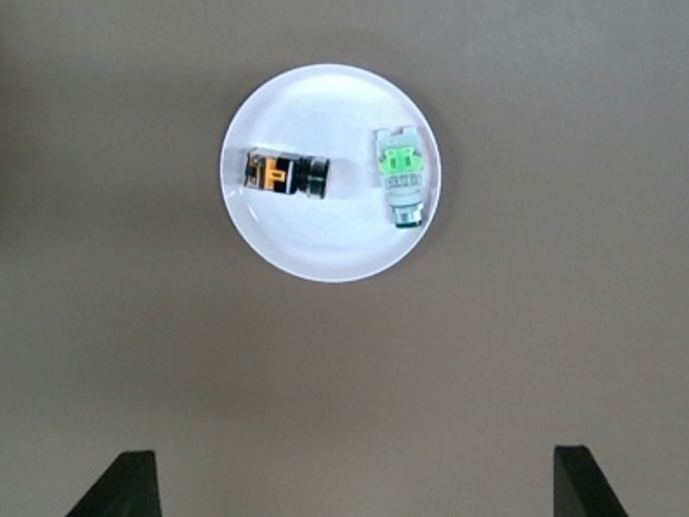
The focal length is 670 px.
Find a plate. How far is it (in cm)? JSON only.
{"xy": [327, 250], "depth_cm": 58.9}
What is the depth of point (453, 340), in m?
0.61
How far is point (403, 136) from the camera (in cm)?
55.4
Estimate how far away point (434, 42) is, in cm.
55.1
